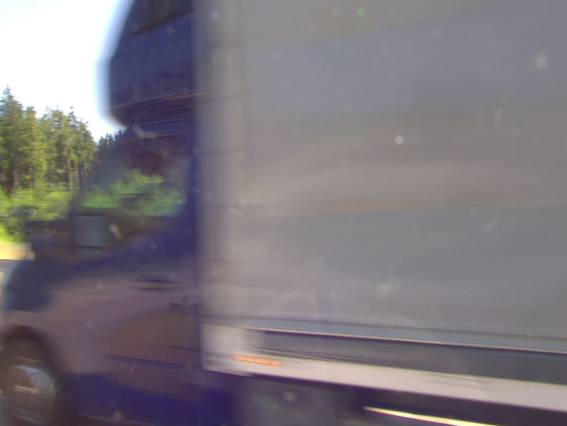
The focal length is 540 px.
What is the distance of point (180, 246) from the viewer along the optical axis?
9.71ft

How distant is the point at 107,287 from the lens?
129 inches

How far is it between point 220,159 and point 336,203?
2.40ft

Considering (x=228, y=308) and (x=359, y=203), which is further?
(x=228, y=308)

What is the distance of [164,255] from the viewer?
2.95 metres

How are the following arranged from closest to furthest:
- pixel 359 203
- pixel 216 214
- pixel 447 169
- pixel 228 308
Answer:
pixel 447 169 → pixel 359 203 → pixel 228 308 → pixel 216 214

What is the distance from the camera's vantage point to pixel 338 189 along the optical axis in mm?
2739

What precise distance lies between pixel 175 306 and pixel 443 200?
1.58 metres

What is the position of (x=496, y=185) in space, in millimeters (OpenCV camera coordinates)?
(810, -102, 2262)

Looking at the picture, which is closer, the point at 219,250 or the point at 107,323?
the point at 219,250

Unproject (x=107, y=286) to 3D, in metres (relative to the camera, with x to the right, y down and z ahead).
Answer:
(-1.15, 0.46, 3.40)

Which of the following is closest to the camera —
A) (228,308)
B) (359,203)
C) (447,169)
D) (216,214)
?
(447,169)

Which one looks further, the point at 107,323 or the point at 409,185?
the point at 107,323

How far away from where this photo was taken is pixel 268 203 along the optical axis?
14.8ft

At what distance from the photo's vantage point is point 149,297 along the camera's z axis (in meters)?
3.14

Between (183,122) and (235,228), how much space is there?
2.23ft

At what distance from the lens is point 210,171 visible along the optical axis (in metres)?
3.07

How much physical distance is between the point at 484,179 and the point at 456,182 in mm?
100

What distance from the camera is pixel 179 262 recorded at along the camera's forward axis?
307cm

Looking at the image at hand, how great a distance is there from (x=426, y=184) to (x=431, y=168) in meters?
0.06

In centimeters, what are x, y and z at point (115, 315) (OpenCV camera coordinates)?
(-104, 61, 324)

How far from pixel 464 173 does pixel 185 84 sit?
5.39 feet

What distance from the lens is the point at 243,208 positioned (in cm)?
303
